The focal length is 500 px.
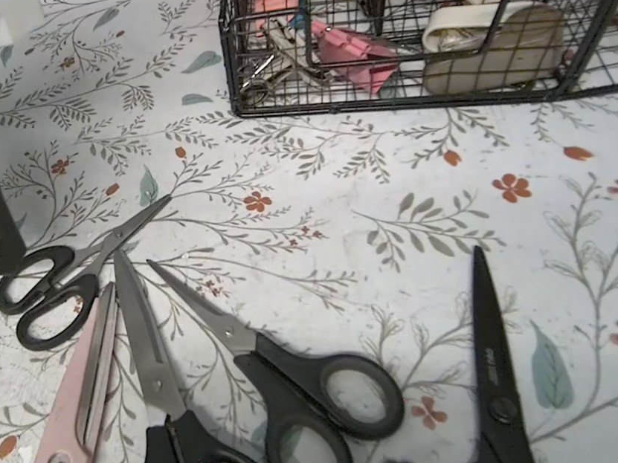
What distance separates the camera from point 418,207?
30.4cm

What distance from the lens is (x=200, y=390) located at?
24.3 centimetres

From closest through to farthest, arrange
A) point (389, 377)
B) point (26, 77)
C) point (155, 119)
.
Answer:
1. point (389, 377)
2. point (155, 119)
3. point (26, 77)

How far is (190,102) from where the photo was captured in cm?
35.2

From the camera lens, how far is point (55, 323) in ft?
0.836

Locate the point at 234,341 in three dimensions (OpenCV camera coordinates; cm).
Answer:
(-3.8, 5.0, 25.1)

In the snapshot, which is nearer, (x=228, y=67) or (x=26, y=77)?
(x=228, y=67)

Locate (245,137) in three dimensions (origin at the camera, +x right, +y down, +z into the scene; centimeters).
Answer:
(-4.3, -5.8, 33.3)

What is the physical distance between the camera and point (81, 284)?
0.867ft

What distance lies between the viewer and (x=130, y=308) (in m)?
0.260

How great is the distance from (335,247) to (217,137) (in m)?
0.108

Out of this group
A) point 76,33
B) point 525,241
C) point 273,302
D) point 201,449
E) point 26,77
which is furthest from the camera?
point 76,33

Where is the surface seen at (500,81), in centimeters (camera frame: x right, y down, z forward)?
(10.3, -8.3, 34.0)

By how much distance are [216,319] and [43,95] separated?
23.9cm

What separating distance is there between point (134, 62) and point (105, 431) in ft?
0.884

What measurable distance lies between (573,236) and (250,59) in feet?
0.636

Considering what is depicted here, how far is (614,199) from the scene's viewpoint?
30.9 centimetres

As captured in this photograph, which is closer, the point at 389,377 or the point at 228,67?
the point at 389,377

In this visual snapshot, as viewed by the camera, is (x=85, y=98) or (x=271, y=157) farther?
(x=85, y=98)

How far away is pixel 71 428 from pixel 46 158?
0.186m

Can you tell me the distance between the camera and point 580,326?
0.890 ft

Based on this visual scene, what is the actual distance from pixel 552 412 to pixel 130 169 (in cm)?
24.4

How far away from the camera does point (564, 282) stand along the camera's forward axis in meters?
0.283
